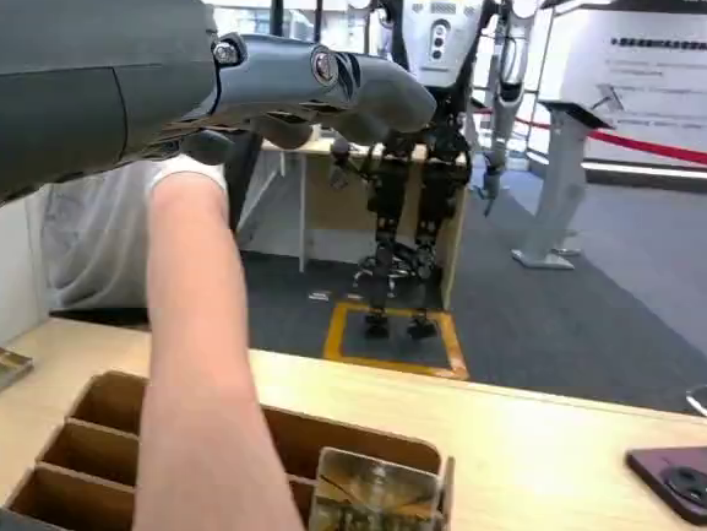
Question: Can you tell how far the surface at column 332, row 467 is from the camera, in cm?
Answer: approx. 24 centimeters

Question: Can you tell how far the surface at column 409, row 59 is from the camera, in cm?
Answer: approx. 184 centimeters

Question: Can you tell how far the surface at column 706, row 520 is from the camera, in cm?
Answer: approx. 43 centimeters

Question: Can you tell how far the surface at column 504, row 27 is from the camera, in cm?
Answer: approx. 188 centimeters

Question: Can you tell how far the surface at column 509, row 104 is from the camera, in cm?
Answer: approx. 191 centimeters

